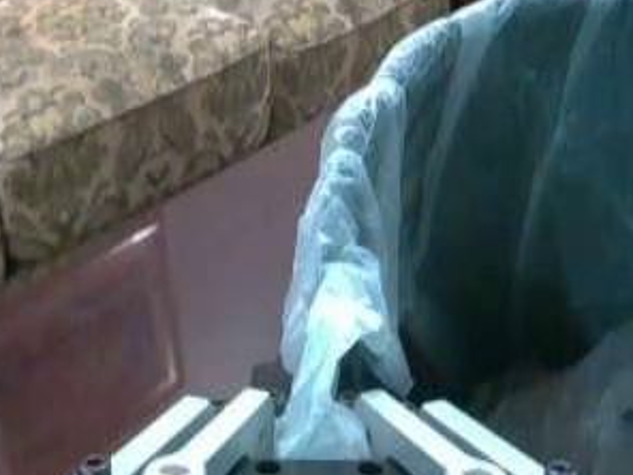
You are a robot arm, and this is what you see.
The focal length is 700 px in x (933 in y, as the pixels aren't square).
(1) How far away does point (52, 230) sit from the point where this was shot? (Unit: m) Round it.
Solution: 1.18 meters
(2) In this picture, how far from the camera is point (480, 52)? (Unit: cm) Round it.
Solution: 26 centimeters
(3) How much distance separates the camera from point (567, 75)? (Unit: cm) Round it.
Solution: 27 centimeters
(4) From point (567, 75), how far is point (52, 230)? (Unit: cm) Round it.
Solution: 107 centimeters
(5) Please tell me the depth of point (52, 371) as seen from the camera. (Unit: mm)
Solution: 717 millimeters
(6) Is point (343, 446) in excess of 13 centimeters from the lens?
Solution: yes
